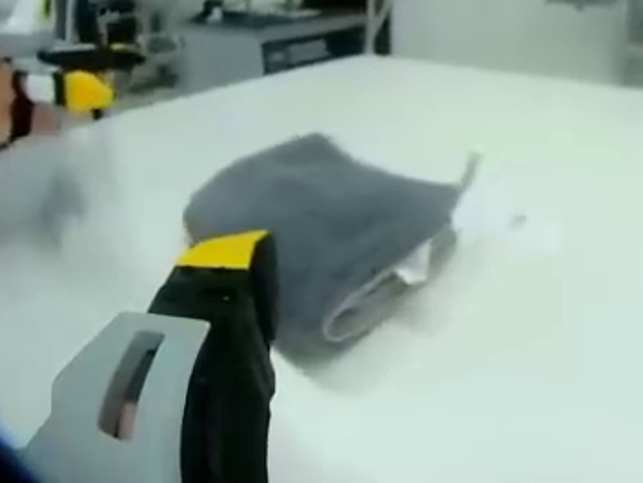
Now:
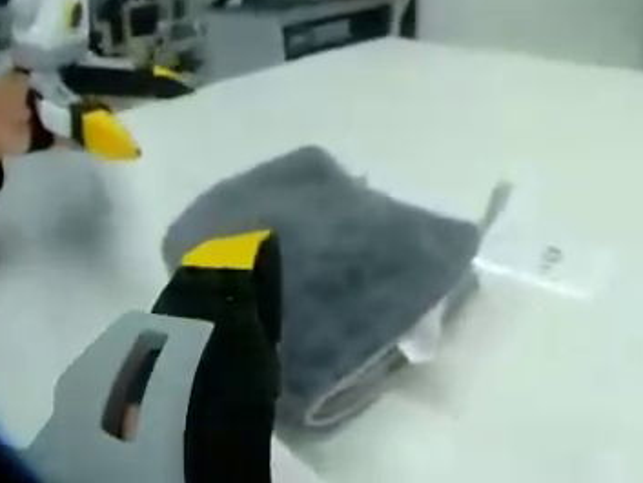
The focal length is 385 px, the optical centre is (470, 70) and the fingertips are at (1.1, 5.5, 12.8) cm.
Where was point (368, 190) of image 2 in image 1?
[359, 163]
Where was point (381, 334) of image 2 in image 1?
[376, 265]
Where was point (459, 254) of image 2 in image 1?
[440, 208]
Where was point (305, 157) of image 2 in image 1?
[305, 142]
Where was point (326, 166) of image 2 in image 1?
[325, 146]
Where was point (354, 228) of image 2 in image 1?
[352, 189]
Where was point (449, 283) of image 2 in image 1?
[432, 229]
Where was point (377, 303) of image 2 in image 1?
[369, 244]
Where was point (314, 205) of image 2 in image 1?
[312, 176]
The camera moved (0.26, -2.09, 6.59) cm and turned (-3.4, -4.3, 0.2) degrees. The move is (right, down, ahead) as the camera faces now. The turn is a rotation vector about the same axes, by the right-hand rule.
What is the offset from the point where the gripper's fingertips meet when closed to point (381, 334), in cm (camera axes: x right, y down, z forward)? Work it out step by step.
Same point in image 1: (376, 265)
Lens distortion: too large to triangulate
Depth by eye ≈ 14.0 cm
Right of the camera ≈ -4.0 cm
Down from the camera ≈ 11.9 cm
Offset = (right, down, depth) - fingertips = (-4.0, 11.9, 14.0) - (1.1, 5.5, 12.8) = (-5.1, 6.4, 1.2) cm
Would the fingertips close on that exact spot? no
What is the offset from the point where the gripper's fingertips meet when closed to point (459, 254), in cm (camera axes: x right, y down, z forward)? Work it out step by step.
Same point in image 1: (440, 208)
Lens distortion: too large to triangulate
Depth by eye ≈ 19.7 cm
Right of the camera ≈ -0.6 cm
Down from the camera ≈ 10.2 cm
Offset = (right, down, depth) - fingertips = (-0.6, 10.2, 19.7) - (1.1, 5.5, 12.8) = (-1.7, 4.7, 6.9) cm
Would the fingertips close on that exact spot? no
